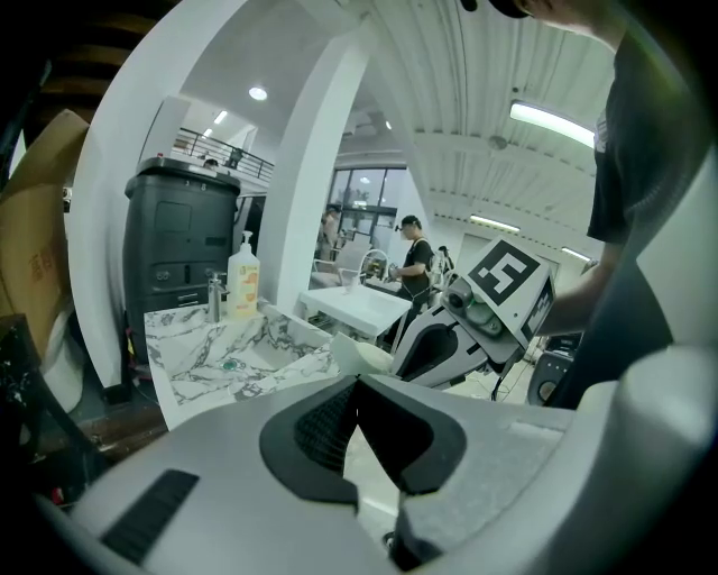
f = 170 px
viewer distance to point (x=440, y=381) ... 14.3 cm
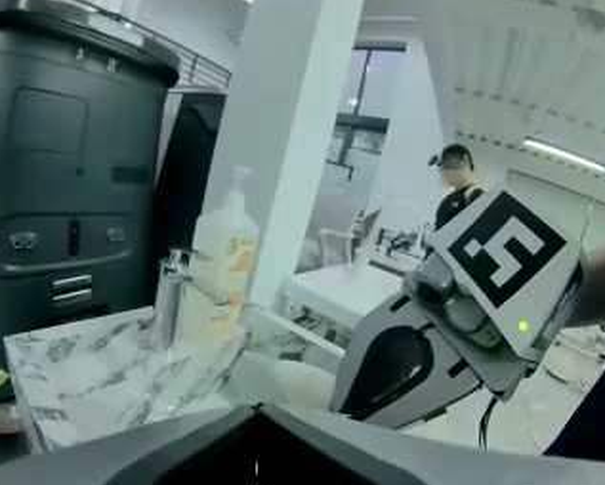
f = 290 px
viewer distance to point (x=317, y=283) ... 92.5 cm
